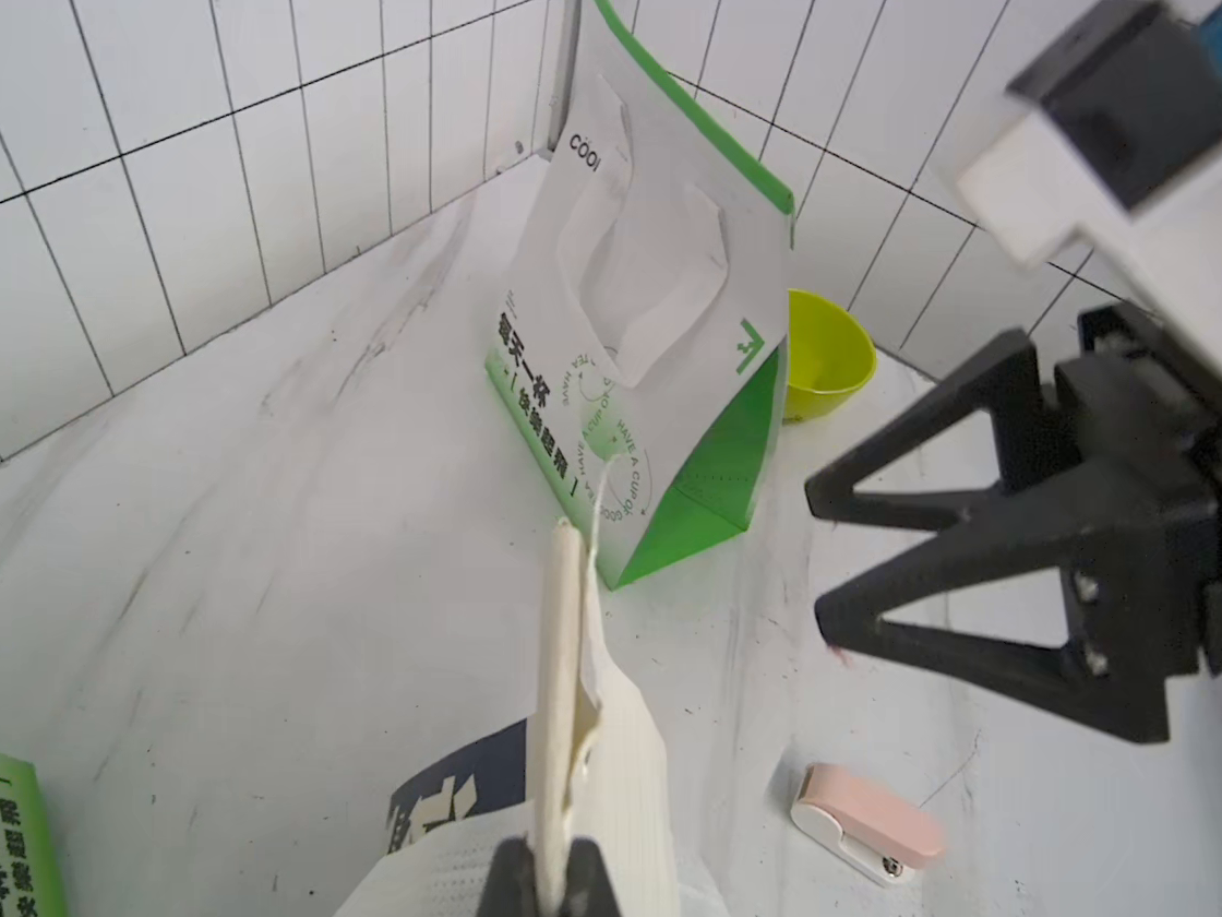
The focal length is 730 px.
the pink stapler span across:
4.2cm
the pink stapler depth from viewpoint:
36.7cm
